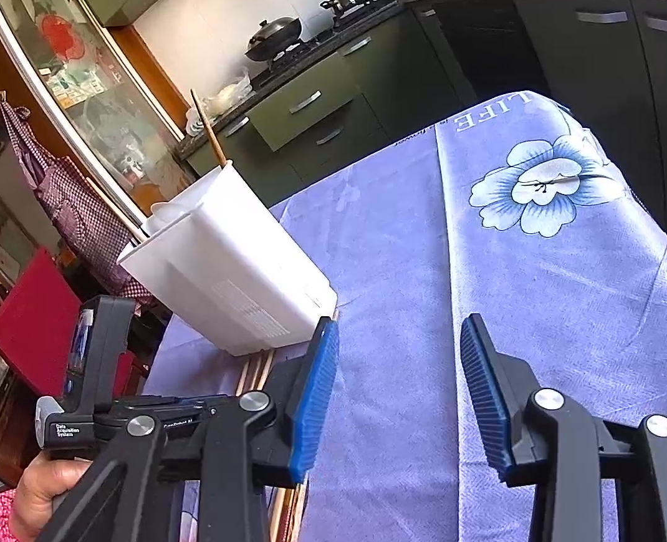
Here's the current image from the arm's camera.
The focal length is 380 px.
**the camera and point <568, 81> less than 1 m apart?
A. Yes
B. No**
A.

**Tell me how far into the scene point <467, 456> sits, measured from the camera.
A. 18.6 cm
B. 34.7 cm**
A.

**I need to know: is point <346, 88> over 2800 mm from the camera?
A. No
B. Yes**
A.

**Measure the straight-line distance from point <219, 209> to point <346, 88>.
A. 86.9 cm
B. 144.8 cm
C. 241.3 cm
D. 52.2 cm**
B.

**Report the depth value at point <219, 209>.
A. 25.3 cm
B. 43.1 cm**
A.

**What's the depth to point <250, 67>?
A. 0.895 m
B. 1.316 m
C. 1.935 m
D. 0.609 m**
C.

